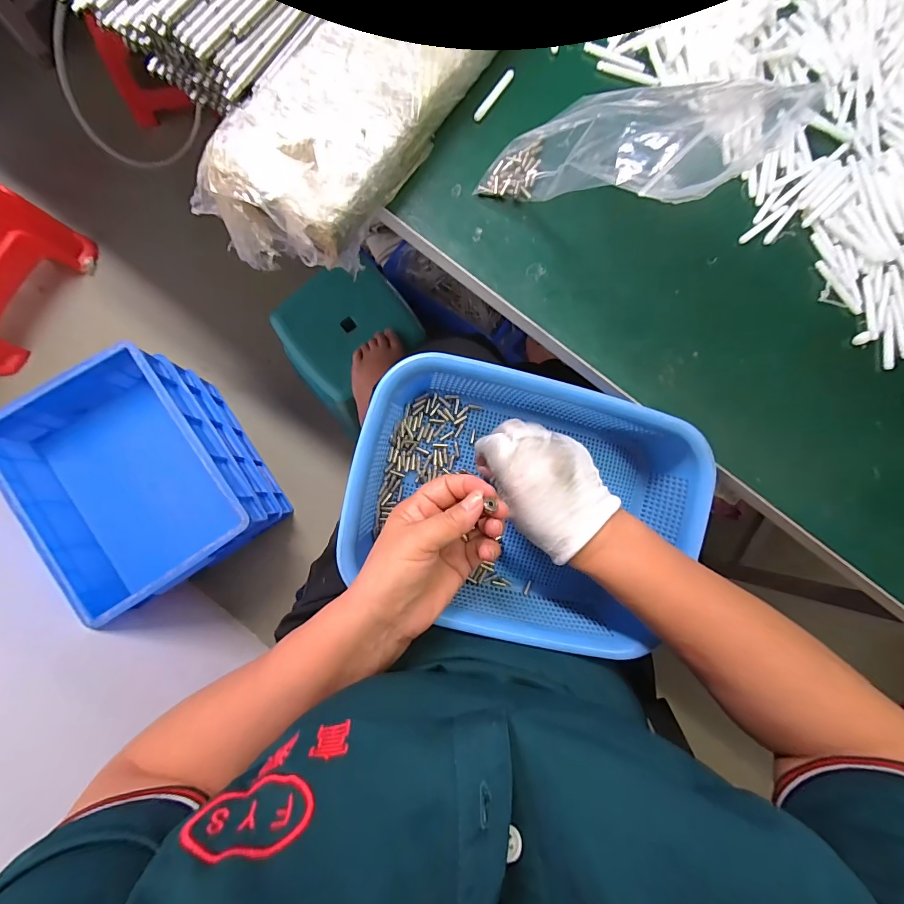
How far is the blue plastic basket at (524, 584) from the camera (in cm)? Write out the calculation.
Endpoints: (351, 466), (700, 554)
Actual size ≈ 31.7 cm
Size in pixels = √((700 − 351)² + (554 − 466)²) = 360 px
Focal length ≈ 400 px
Depth = focal length × actual size / size in pixels = 400 × 31.7 / 360 = 35.2 cm
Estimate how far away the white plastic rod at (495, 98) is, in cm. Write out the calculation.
Endpoints: (514, 69), (474, 121)
Actual size ≈ 5.8 cm
Size in pixels = √((514 − 474)² + (121 − 69)²) = 66 px
Depth = focal length × actual size / size in pixels = 400 × 5.8 / 66 = 35.2 cm
